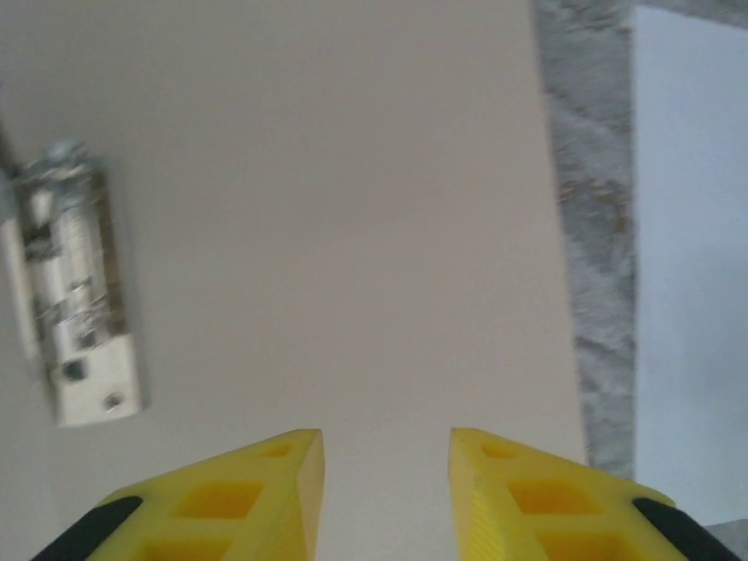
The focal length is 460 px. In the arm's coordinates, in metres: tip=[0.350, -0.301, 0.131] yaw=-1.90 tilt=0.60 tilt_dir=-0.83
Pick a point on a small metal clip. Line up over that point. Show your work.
Small metal clip: pixel (76, 298)
Spot straight below the gripper: (307, 380)
Gap right in the image: about -0.088 m
Gap up in the image: about 0.034 m
Image right, in the arm's axes = (cos(yaw), sin(yaw)) = (cos(-1.90), sin(-1.90)) = (-0.323, -0.946)
Image up, in the arm's axes = (-sin(yaw), cos(yaw)) = (0.946, -0.323)
Move = gap right * image right + gap up * image up = -0.088 * (-0.323, -0.946) + 0.034 * (0.946, -0.323) = (0.061, 0.072) m
Target = tip + move = (0.350, -0.301) + (0.061, 0.072) = (0.411, -0.229) m
Length of the move = sqrt(0.061^2 + 0.072^2) = 0.094 m
Lined up already (within 0.02 m)? 0.094 >= 0.02, so no
